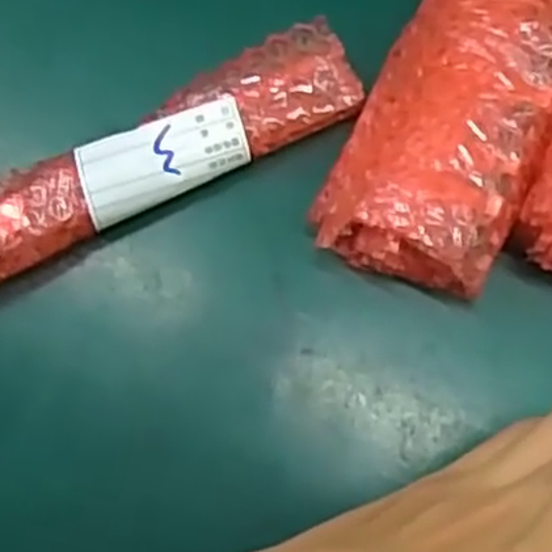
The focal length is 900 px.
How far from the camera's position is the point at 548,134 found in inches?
13.28

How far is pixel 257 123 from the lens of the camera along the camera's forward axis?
0.376m

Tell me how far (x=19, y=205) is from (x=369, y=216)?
14.7 centimetres

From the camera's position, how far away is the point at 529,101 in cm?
33.3

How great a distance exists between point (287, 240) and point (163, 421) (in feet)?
0.304

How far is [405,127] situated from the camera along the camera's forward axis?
1.110 ft

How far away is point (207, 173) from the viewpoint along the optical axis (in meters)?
0.377

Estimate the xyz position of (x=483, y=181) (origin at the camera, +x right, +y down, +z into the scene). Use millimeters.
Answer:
(76, -34, 327)

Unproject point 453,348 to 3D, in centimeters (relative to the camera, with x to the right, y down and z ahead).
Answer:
(7.4, 3.0, 37.3)

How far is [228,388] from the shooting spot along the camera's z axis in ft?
1.258

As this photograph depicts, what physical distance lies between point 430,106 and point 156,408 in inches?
6.60

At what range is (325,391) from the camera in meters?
0.377

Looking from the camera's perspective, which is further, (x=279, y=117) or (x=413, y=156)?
(x=279, y=117)

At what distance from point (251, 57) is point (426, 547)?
0.233 m

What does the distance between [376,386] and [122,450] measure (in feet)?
0.363

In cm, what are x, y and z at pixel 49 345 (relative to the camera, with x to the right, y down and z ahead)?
(-9.8, 3.0, 39.2)

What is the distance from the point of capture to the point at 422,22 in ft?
1.204

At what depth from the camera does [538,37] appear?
1.105 feet

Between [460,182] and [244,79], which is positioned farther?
[244,79]

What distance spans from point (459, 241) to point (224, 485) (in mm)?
141
